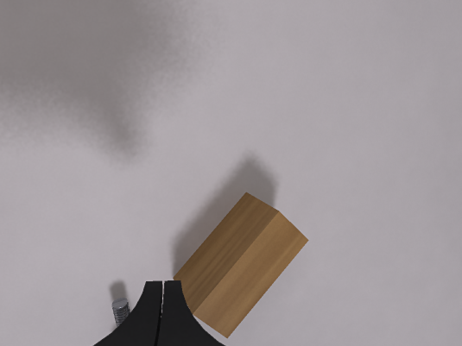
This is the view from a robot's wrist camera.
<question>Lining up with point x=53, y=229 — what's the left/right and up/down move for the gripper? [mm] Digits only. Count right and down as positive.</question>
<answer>[-52, -4]</answer>
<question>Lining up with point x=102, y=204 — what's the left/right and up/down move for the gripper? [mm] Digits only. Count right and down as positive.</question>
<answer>[-31, -14]</answer>
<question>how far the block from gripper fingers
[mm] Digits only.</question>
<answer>49</answer>
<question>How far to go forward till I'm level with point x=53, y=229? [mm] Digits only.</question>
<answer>42</answer>
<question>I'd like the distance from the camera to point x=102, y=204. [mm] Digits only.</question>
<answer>162</answer>
